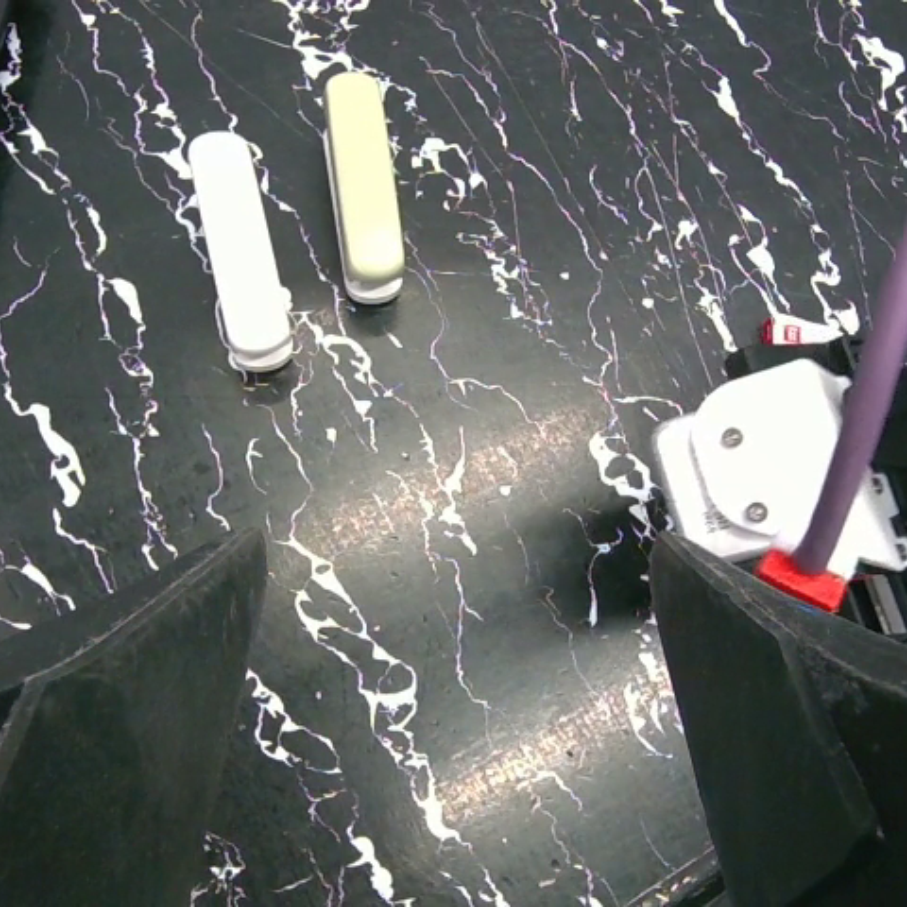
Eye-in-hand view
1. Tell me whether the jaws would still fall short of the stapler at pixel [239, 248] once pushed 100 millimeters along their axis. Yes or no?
Yes.
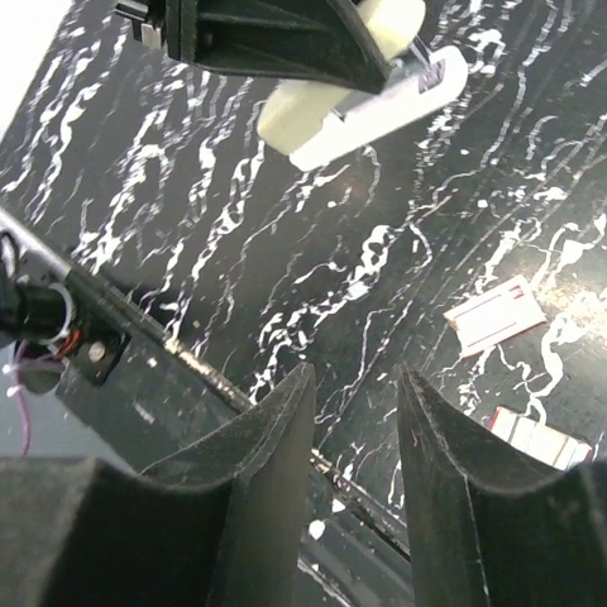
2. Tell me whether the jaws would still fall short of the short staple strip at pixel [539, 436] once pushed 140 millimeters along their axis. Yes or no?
No.
